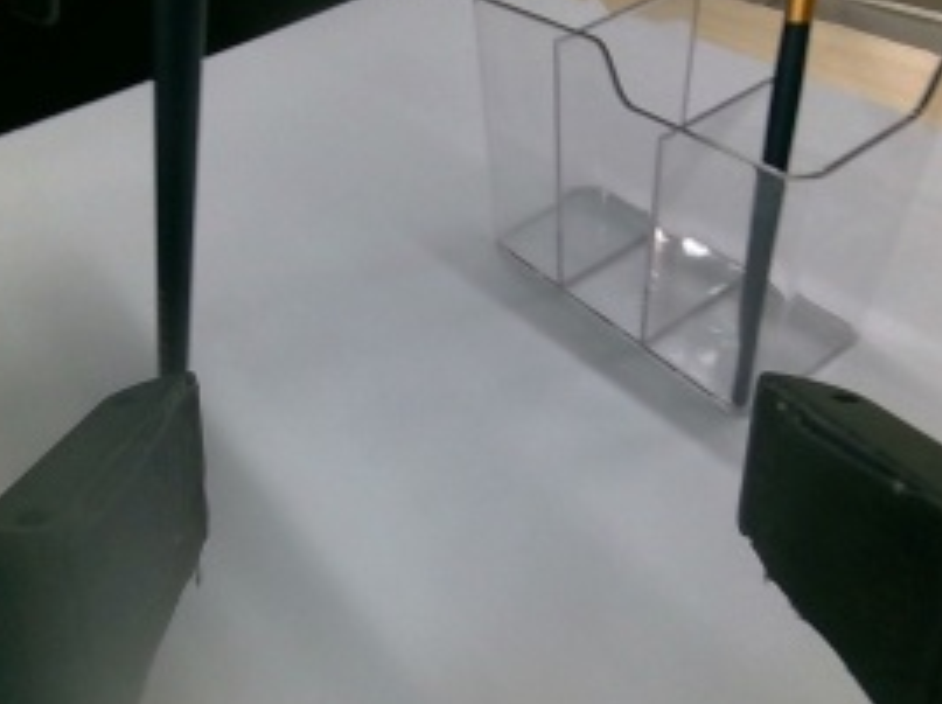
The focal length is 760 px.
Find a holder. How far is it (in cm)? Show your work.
Pixel: (618, 250)
Endpoints: (489, 130), (899, 225)
Span in the image = sqrt((899 - 489)^2 + (225 - 130)^2) = 421 px
Actual span ≈ 13.0 cm
Distance from the camera = focal length * actual span / span in the image = 760 * 13.0 / 421 = 23.5 cm
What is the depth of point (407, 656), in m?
0.20
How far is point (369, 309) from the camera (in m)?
0.29
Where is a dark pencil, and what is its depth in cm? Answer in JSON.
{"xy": [793, 50], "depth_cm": 20.5}
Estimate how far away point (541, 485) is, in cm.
22.8
